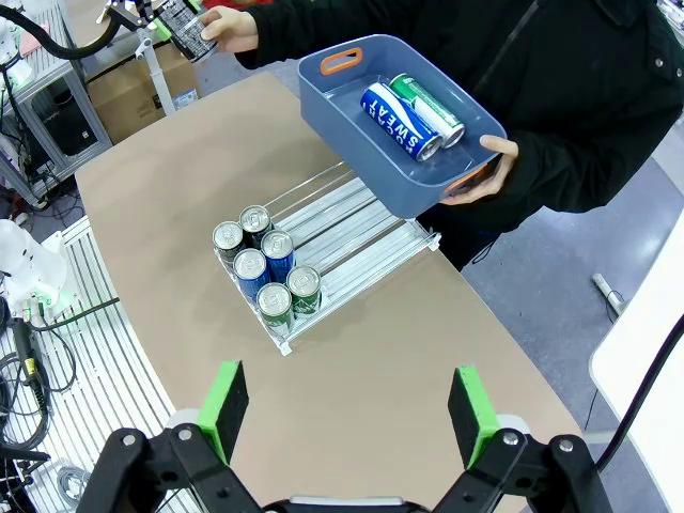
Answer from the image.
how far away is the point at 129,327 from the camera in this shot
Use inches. About 30.9 inches
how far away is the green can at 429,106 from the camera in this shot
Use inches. About 20.7 inches
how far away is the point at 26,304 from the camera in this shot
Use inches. About 28.5 inches
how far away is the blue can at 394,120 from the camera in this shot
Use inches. About 20.5 inches
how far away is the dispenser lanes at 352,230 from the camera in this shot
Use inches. About 30.4 inches
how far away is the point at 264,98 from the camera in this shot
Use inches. About 36.0 inches
